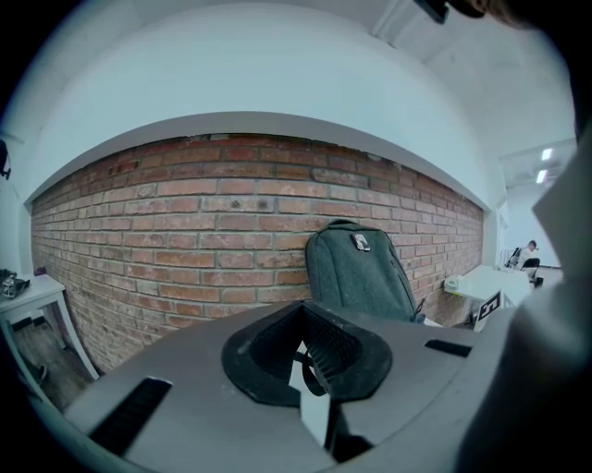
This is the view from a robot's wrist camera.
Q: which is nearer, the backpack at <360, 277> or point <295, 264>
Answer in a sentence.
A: Of the backpack at <360, 277> and point <295, 264>, the one in front from the camera's view is the backpack at <360, 277>.
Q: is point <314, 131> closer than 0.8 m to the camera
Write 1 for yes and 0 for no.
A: 1
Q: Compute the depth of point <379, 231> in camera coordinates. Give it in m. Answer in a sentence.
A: Point <379, 231> sits 0.414 m from the camera.
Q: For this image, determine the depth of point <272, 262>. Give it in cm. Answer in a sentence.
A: Relative to the camera, point <272, 262> sits at a depth of 42.8 cm.
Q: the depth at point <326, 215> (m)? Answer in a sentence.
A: The estimated depth of point <326, 215> from the camera is 0.467 m.
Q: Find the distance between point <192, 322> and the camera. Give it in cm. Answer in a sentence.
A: The camera sees point <192, 322> at a depth of 37.0 cm.
